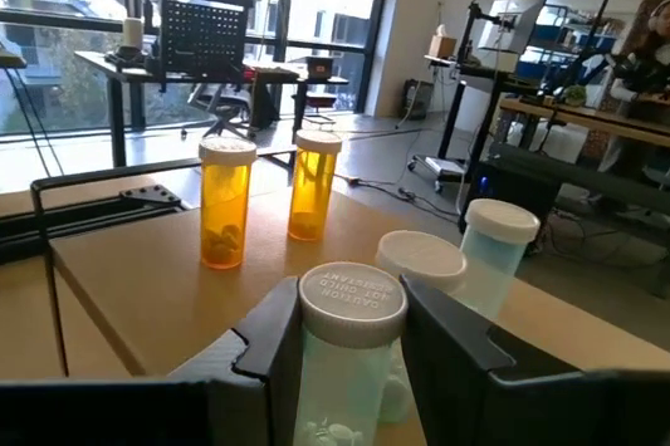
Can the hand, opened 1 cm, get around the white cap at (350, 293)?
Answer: no
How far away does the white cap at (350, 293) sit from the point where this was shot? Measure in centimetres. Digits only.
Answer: 9.5
